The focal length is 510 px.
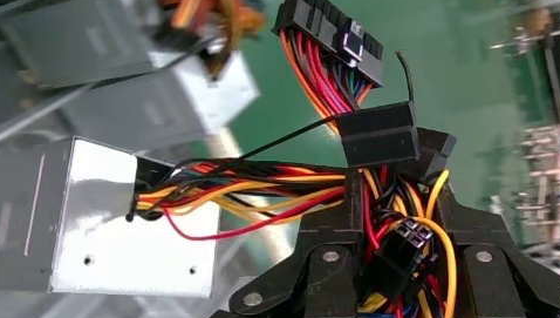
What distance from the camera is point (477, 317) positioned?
8.6cm

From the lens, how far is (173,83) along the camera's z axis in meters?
0.375

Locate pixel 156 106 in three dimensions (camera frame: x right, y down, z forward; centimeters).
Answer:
(-8.8, -3.8, 39.5)

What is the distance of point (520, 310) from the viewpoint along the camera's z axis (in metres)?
0.086

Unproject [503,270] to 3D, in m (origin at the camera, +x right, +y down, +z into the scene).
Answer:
(0.046, 0.023, 0.099)

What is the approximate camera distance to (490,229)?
0.116 metres

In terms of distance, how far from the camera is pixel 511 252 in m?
0.106

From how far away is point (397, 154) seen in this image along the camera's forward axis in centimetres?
13.1

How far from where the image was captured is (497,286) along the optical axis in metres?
0.093

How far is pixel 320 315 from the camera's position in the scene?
0.297 ft

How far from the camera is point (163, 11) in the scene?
35.2 cm
